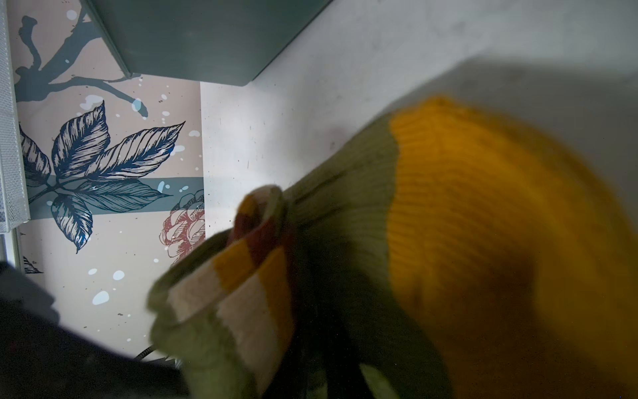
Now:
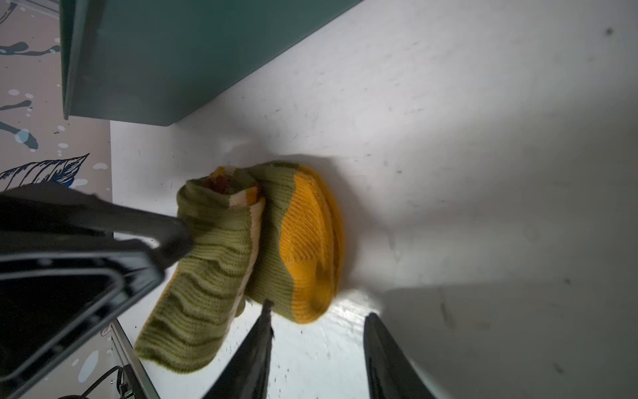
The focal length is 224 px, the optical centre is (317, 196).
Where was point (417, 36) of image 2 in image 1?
out of view
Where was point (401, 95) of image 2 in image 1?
out of view
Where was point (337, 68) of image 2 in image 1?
out of view
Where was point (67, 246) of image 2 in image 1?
moved
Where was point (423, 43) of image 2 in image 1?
out of view
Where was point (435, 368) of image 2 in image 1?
out of view
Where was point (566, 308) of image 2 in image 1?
out of view
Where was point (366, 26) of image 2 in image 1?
out of view
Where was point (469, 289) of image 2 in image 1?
out of view
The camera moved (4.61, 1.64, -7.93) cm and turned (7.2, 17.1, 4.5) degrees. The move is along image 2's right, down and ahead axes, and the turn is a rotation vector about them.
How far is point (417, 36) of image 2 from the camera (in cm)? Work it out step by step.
In image 1: out of view, so can't triangulate
Estimated depth ≈ 8.3 cm
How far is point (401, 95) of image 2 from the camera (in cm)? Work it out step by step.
In image 1: out of view, so can't triangulate
Estimated depth ≈ 8.8 cm
